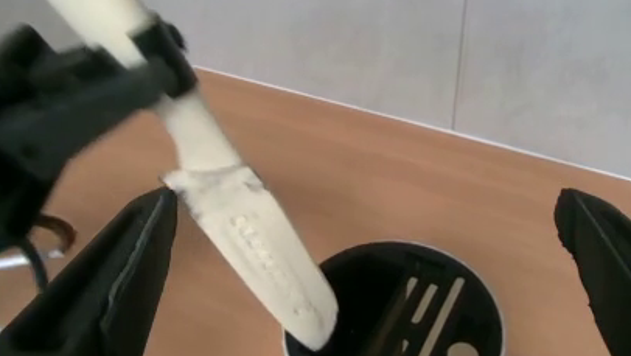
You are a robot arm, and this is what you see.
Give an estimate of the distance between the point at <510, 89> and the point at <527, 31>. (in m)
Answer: 0.087
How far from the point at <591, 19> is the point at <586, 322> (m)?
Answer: 0.354
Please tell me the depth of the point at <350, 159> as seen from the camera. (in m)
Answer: 0.827
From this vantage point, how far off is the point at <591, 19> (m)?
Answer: 0.603
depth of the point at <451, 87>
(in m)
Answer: 0.766
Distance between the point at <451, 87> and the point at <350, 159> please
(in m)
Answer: 0.191
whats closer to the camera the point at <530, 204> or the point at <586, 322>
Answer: point at <586, 322>
